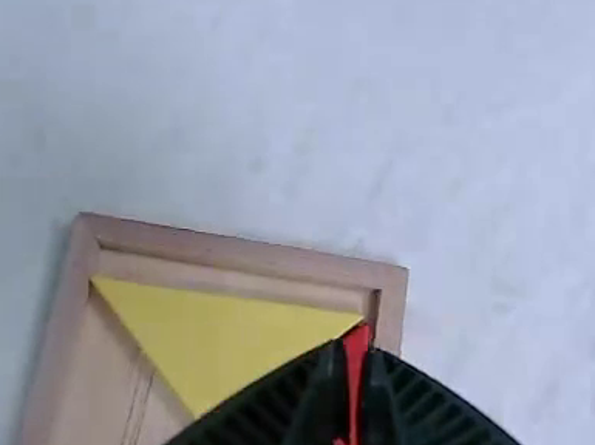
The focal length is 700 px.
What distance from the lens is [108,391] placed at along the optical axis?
0.905 ft

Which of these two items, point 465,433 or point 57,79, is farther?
point 57,79

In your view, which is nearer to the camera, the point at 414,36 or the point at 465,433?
the point at 465,433

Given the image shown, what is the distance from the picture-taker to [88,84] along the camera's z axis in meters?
0.312

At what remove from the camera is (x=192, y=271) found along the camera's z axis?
29.0 centimetres

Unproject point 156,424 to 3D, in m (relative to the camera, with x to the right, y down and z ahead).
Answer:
(-0.054, 0.078, 0.275)

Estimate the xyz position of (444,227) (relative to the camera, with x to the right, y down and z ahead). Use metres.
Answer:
(0.065, 0.002, 0.305)

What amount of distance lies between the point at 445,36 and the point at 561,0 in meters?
0.065

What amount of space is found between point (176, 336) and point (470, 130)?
15.7 centimetres

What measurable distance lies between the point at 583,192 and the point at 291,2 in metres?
0.159

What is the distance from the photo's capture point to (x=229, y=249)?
0.293 metres

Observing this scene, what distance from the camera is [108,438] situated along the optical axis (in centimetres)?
27.2

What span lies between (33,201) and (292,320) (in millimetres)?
116

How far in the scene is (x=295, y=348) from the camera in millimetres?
283

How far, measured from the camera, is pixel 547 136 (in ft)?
1.039

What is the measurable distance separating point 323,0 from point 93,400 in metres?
0.198

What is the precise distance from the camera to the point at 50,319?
0.279 meters

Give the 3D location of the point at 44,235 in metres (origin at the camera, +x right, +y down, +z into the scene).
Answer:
(-0.101, 0.005, 0.293)

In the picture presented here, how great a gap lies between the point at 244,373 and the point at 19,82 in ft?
0.508

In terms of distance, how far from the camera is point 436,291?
29.8 centimetres

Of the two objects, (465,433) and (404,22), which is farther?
(404,22)
